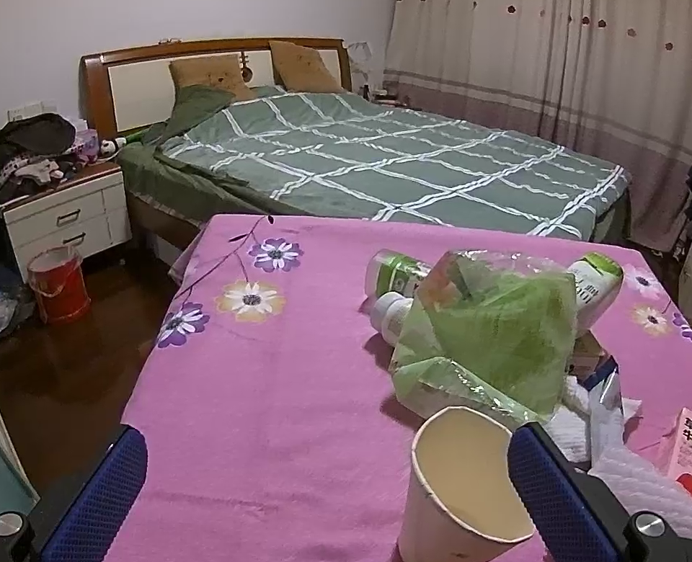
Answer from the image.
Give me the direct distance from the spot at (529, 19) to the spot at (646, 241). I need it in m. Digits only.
1.76
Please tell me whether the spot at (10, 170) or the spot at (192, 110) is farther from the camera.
spot at (192, 110)
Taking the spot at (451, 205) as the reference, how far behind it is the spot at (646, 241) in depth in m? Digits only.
1.33
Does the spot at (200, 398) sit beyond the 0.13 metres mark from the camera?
Yes
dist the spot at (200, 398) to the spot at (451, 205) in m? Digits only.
1.03
